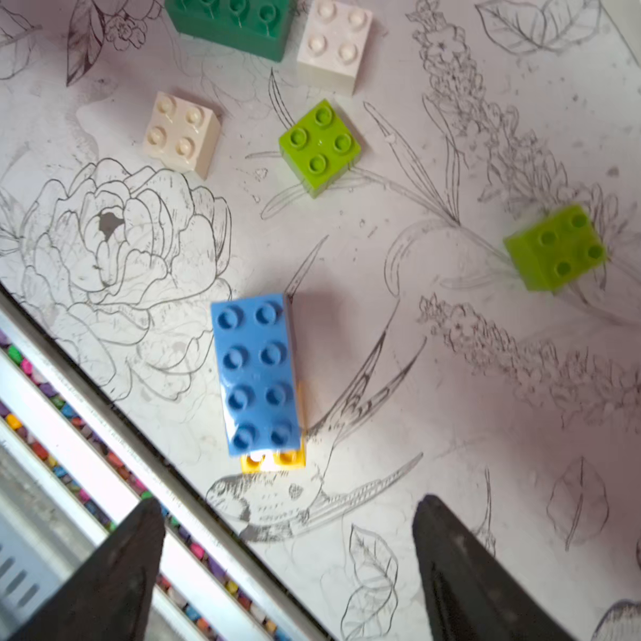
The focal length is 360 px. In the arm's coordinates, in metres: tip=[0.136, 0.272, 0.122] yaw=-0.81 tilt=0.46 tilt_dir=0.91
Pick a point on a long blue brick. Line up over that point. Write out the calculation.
Long blue brick: pixel (257, 377)
Going straight down, the gripper lands at: (300, 442)
Error right in the picture ≈ -0.018 m
Error up in the picture ≈ 0.025 m
Picture right, in the arm's axes = (cos(yaw), sin(yaw)) = (cos(-0.81), sin(-0.81)) = (0.689, -0.724)
Picture up, in the arm's axes = (-sin(yaw), cos(yaw)) = (0.724, 0.689)
Move = error right × picture right + error up × picture up = -0.018 × (0.689, -0.724) + 0.025 × (0.724, 0.689) = (0.006, 0.030) m
Goal = tip + move = (0.136, 0.272) + (0.006, 0.030) = (0.142, 0.302) m
Length of the move = √(0.006² + 0.030²) = 0.031 m
Lined up already (within 0.02 m)? 0.031 ≥ 0.02, so no
